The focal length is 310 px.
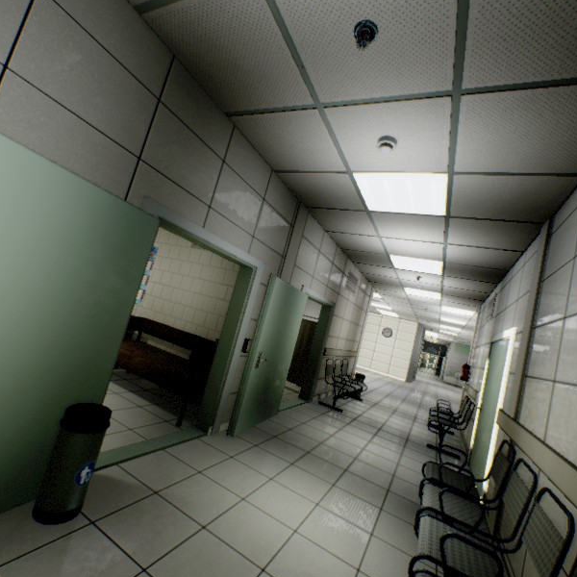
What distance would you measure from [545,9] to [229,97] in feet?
7.09

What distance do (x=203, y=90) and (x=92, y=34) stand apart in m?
0.94

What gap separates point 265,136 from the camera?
312 centimetres

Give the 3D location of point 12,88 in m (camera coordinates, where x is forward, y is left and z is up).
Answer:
(1.63, 1.46, 1.05)

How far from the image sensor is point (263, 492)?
109 inches

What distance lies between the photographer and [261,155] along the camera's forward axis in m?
3.53

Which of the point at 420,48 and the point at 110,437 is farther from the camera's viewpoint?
the point at 110,437

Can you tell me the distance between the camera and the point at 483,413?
4731 millimetres

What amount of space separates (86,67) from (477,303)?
29.9 feet

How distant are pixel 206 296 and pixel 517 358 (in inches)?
167

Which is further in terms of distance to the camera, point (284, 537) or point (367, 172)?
point (367, 172)

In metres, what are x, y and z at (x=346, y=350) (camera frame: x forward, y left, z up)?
(8.34, -1.58, -1.68)

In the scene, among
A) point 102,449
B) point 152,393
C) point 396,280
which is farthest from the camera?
point 396,280

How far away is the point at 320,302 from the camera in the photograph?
6.12 m

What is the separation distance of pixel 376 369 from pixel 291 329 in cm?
1426

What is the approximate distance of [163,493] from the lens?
2408 mm

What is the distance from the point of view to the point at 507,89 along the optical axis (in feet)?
6.36

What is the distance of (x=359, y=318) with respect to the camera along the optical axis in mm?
9097

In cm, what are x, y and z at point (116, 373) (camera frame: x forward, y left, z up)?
(505, 280, -139)

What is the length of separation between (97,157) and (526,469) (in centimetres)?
398

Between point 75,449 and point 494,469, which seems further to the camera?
point 494,469

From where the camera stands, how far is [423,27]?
66.5 inches

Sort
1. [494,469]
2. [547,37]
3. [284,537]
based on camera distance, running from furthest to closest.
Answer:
[494,469] > [284,537] > [547,37]
